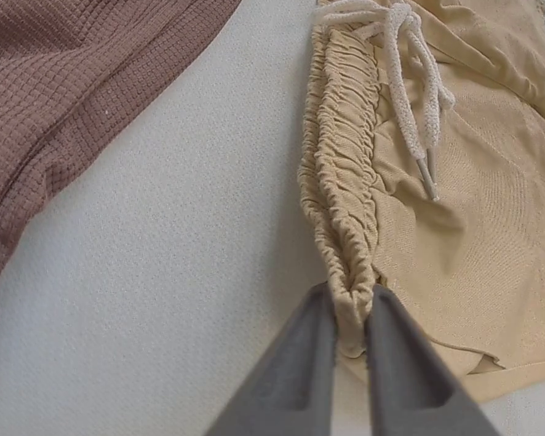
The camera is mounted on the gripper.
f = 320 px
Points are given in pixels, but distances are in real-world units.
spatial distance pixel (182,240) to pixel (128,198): 0.9 in.
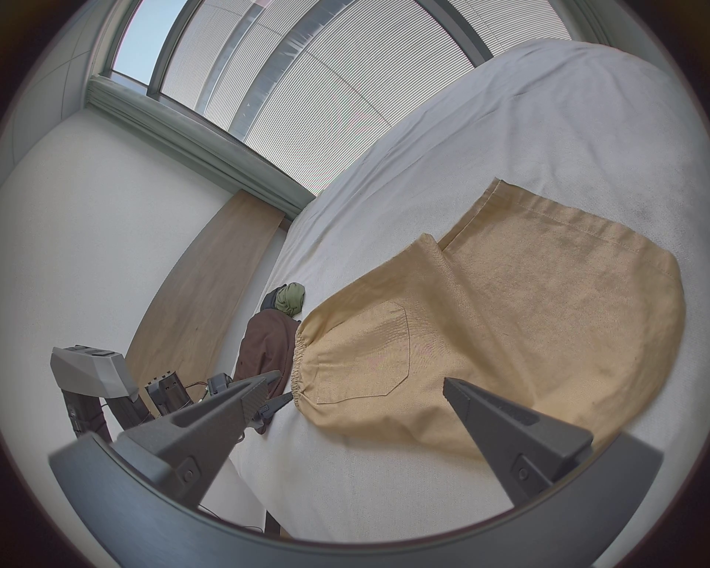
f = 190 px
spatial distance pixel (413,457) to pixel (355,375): 4.6 in.
